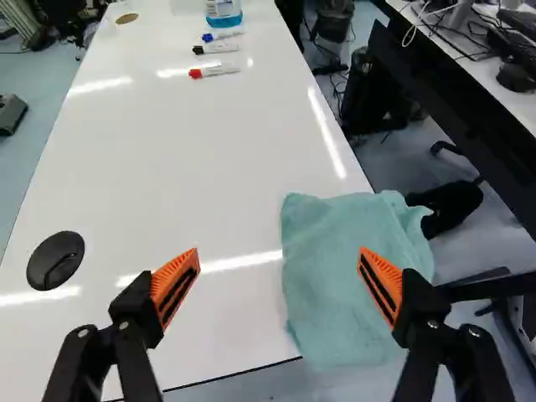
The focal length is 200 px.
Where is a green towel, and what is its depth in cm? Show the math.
Pixel: (340, 288)
Edge pixels: (355, 194), (361, 364)
Span in the image = sqrt((361 - 355)^2 + (364 - 194)^2) = 170 px
Actual span ≈ 18.1 cm
Depth = focal length * actual span / span in the image = 200 * 18.1 / 170 = 21.3 cm
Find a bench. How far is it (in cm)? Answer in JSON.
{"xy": [167, 167], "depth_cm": 36.0}
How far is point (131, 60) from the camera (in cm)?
52.6
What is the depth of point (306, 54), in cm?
189.9
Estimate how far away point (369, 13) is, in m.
2.342
